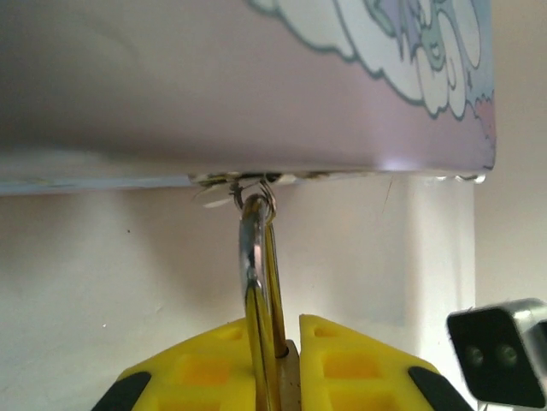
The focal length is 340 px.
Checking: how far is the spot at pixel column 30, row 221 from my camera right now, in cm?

It's about 7.5 centimetres away.

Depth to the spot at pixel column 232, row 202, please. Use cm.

Its depth is about 12.2 centimetres.

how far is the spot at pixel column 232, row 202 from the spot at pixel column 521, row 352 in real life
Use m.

My estimate is 0.139 metres.

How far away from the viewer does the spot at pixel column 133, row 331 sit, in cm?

9.2 centimetres or so.

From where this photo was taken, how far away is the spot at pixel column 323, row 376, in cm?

Close to 6.1 centimetres.

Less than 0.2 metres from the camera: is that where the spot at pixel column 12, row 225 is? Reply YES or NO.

YES

